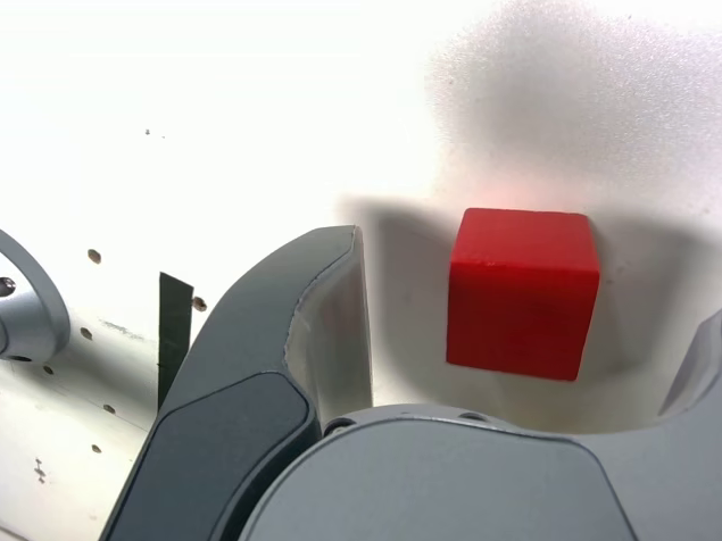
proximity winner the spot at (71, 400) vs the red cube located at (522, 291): The red cube located at (522, 291)
